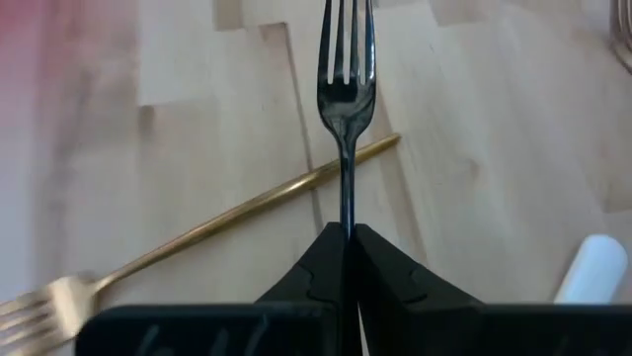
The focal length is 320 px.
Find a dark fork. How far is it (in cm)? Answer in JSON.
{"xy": [346, 99], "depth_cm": 11.4}
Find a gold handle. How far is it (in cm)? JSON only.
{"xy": [279, 194], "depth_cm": 15.3}
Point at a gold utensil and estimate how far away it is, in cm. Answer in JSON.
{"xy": [46, 314], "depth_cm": 13.6}
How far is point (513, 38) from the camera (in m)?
0.183
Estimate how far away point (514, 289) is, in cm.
13.8
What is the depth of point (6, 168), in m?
0.160
